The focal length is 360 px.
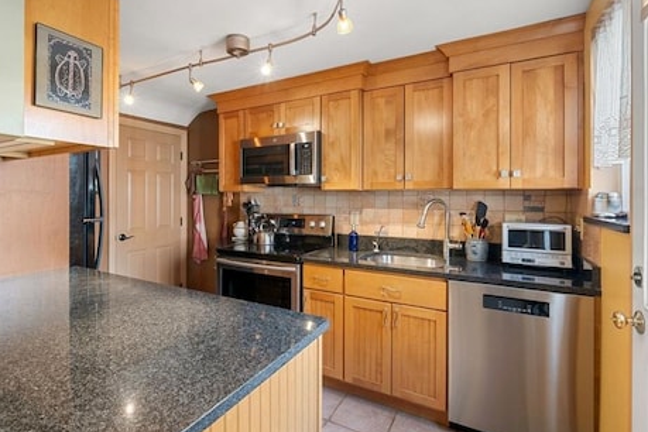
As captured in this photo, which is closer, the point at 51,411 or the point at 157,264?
the point at 51,411

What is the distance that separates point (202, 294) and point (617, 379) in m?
1.68

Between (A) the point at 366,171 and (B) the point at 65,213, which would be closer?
(B) the point at 65,213

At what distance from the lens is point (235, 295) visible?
2.86 m

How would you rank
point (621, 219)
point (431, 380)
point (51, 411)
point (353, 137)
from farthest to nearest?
point (353, 137) > point (431, 380) > point (621, 219) > point (51, 411)

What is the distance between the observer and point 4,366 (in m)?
0.83

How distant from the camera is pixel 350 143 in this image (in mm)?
2702

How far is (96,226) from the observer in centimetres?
239

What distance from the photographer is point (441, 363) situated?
218 centimetres

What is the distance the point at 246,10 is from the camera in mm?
1733

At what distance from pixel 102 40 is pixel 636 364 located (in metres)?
2.10

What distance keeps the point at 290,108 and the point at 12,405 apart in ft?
8.49

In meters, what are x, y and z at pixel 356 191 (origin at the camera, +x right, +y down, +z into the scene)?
(0.25, -0.21, 2.96)

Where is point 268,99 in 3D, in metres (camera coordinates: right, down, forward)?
(-0.48, -0.99, 2.97)

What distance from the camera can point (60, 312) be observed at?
1.21m

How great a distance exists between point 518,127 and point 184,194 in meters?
3.20

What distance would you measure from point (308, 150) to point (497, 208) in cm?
138

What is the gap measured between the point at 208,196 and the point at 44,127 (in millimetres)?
2839

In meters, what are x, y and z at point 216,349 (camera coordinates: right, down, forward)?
(-0.30, 0.36, 0.97)

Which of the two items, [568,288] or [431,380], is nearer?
[568,288]

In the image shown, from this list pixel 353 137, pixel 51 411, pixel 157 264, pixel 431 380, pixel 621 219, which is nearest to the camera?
pixel 51 411

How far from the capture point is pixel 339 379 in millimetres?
2496

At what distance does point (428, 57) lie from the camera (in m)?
2.42
